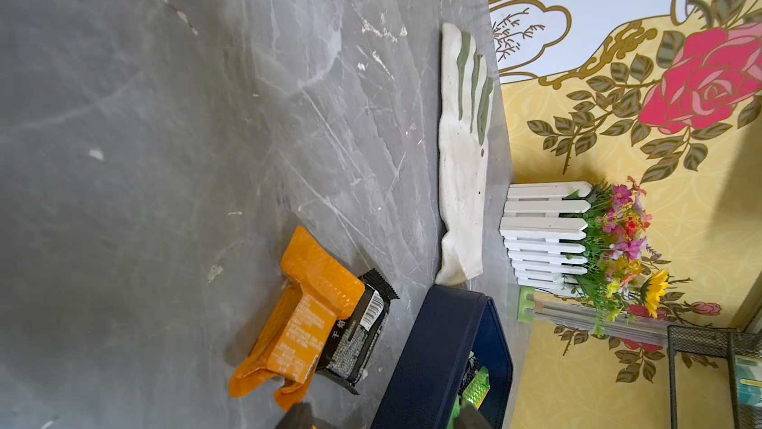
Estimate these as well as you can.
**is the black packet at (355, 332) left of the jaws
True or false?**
True

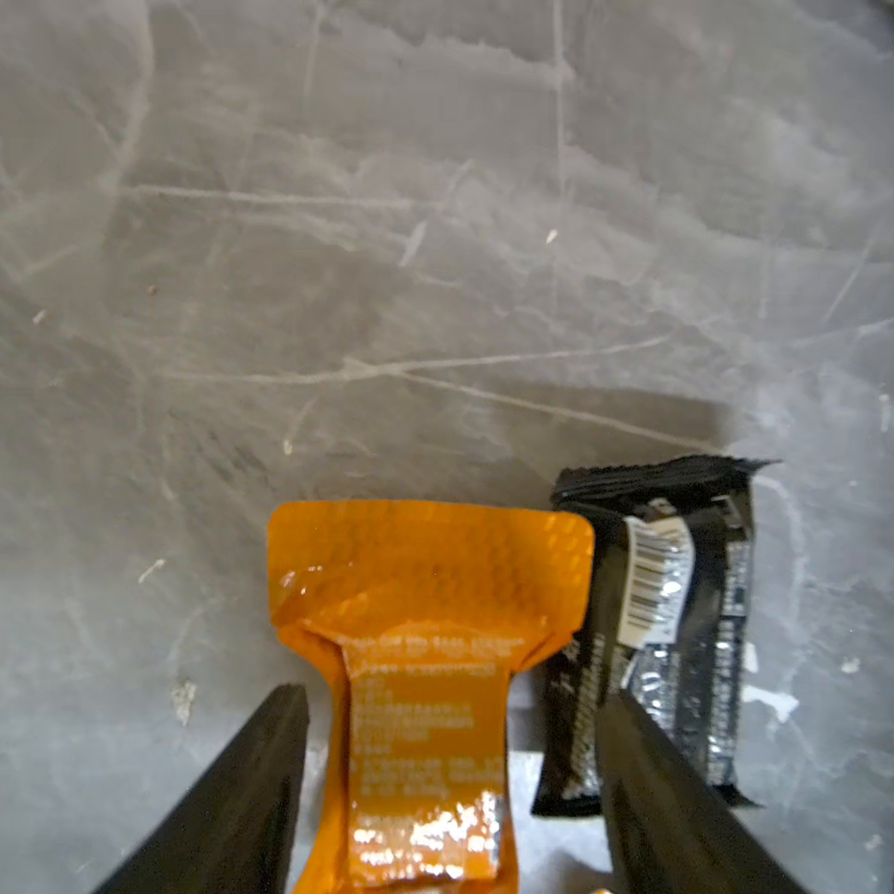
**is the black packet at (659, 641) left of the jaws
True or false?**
False

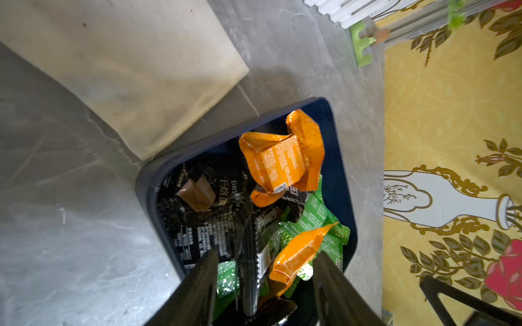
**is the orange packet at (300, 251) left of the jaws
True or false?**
False

